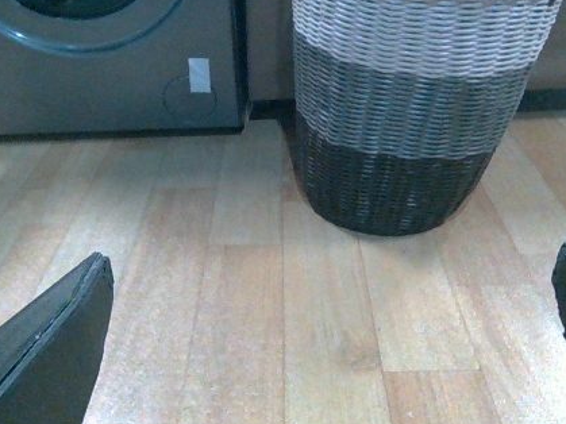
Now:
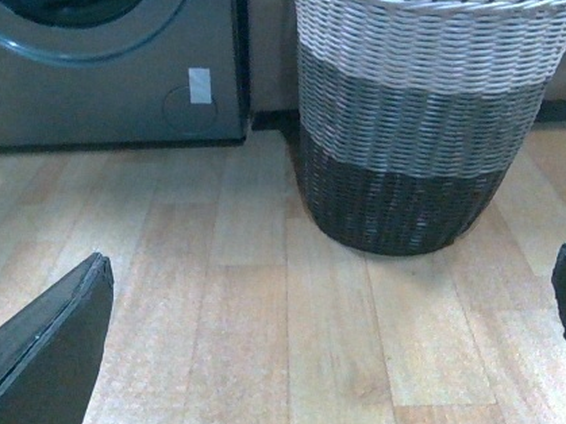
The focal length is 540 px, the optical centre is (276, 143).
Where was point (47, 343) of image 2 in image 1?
on the gripper
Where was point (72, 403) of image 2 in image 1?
on the gripper
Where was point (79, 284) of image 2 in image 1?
on the gripper
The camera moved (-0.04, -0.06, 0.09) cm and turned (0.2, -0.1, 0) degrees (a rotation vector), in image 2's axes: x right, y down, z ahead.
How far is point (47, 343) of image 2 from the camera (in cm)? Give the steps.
Match in image 1: it moves with the camera, so can't triangulate
Depth: about 7.8 cm
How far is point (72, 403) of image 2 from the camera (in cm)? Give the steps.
Match in image 1: it moves with the camera, so can't triangulate
Depth: about 8.6 cm
